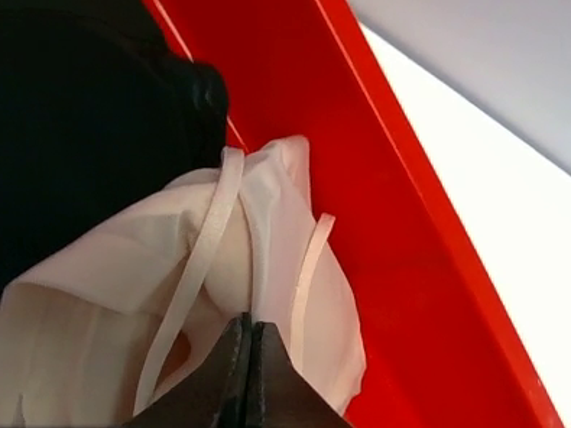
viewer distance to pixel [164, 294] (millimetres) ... 156
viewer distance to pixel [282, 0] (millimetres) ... 199
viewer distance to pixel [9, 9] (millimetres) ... 184
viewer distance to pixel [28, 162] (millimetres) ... 181
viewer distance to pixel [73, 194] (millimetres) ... 186
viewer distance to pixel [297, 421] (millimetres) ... 80
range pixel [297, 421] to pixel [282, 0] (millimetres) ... 157
